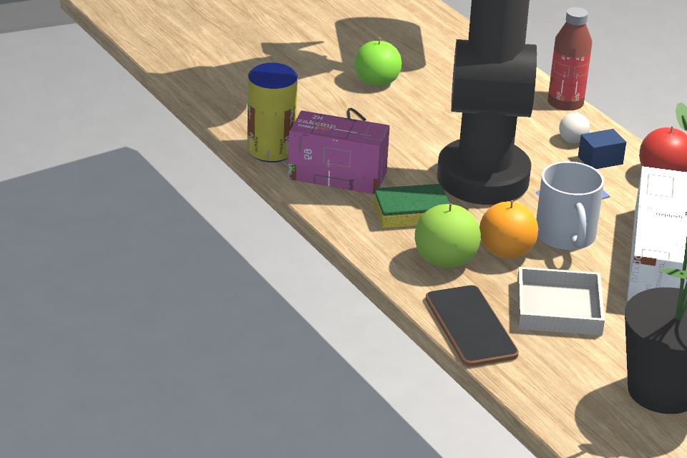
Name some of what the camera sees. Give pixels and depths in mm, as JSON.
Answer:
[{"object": "bottle", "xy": [570, 62], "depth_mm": 2479}, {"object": "tray", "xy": [560, 300], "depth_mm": 2133}]

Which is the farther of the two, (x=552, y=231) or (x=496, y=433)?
(x=496, y=433)

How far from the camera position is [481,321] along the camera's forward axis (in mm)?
2082

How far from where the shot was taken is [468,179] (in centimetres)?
229.3

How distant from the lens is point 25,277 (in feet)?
10.381

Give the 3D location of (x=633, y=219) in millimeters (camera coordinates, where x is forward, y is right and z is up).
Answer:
(2294, 380, 13)

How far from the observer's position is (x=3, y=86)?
372.7 cm

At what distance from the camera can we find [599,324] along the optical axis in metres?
2.075

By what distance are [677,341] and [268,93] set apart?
0.683 meters

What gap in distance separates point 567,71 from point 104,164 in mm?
1282

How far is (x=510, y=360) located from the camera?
6.682 ft

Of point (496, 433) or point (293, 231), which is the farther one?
point (293, 231)

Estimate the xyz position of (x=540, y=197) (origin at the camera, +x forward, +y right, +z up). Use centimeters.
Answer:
(222.4, 25.0, 4.0)

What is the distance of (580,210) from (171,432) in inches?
36.99

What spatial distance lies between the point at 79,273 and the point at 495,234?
1.216 m

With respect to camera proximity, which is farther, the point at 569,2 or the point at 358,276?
the point at 569,2

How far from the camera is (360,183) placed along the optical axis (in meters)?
2.314

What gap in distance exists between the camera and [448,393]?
294.2 cm
